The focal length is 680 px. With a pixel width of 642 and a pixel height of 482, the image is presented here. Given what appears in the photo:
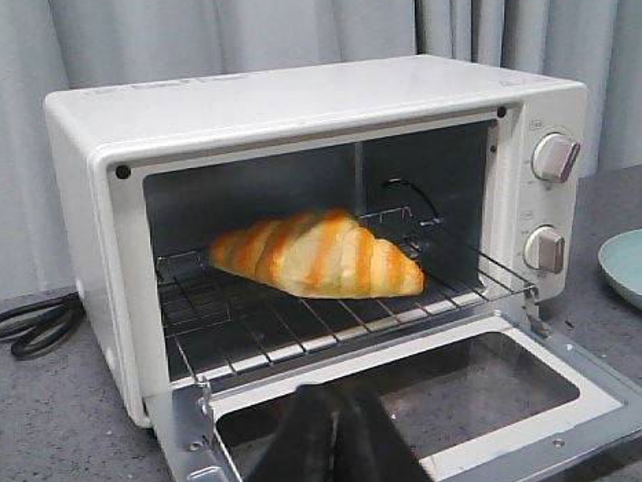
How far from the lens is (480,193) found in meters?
0.530

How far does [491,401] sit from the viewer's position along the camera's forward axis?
18.82 inches

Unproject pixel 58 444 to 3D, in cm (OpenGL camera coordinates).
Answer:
(-17.3, -13.4, -45.5)

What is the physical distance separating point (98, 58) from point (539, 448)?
0.511m

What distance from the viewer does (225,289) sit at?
57.6 centimetres

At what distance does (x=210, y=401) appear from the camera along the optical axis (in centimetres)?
42.5

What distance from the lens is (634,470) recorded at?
41.4 centimetres

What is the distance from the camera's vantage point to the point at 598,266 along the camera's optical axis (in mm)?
673

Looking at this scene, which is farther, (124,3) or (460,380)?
(124,3)

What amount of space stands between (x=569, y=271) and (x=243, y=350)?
356mm

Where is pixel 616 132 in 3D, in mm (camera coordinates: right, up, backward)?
(422, 154, -967)

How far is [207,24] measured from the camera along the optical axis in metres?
0.674

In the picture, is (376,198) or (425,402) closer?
(425,402)

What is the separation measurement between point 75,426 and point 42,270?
23.8 cm

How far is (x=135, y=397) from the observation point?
0.416 metres

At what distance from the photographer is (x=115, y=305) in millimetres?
391

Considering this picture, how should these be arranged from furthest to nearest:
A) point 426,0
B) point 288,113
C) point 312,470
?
1. point 426,0
2. point 288,113
3. point 312,470

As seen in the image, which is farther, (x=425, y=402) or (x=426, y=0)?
(x=426, y=0)

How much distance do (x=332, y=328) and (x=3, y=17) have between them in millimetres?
382

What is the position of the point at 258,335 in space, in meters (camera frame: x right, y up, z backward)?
(-0.045, -0.069, -0.494)

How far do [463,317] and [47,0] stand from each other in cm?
45.0

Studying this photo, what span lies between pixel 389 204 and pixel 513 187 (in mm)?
152

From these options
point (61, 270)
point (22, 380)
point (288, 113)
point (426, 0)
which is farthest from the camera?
point (426, 0)
